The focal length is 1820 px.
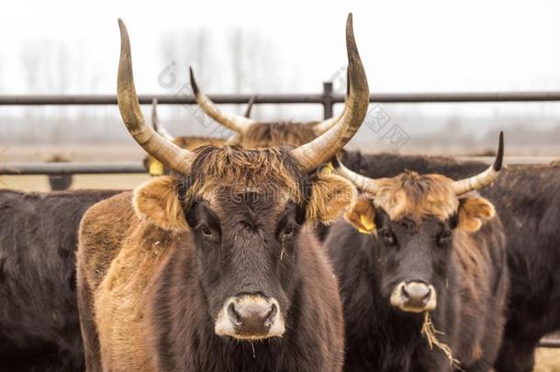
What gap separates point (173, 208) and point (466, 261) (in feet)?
17.2

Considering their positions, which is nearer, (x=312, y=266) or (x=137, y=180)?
(x=312, y=266)

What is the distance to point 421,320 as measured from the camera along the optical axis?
11367 mm

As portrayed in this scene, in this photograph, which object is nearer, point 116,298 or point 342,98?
point 116,298

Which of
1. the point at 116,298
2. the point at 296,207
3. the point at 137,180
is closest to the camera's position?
the point at 296,207

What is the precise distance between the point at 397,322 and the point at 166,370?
348cm

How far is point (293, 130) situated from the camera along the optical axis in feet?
49.6

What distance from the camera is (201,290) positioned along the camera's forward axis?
26.6 ft

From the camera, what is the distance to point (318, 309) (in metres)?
8.48

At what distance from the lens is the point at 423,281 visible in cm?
1079

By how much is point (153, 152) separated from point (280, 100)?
8.14 m

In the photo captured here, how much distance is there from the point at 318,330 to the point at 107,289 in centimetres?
186

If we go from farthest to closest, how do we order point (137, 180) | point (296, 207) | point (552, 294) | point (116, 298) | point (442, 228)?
1. point (137, 180)
2. point (552, 294)
3. point (442, 228)
4. point (116, 298)
5. point (296, 207)

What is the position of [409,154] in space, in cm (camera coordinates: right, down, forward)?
(115, -28, 1616)

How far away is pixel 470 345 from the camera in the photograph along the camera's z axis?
12164mm

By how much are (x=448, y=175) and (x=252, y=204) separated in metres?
7.44

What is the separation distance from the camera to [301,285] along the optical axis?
27.4ft

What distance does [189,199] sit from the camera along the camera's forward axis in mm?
8008

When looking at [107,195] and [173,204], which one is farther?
[107,195]

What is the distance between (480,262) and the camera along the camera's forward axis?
1327cm

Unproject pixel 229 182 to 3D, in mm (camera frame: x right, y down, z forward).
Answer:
(-216, -16, 7730)

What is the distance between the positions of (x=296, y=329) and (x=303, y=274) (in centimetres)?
43

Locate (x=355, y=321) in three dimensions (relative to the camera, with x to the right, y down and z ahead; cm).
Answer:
(48, 86, 1155)
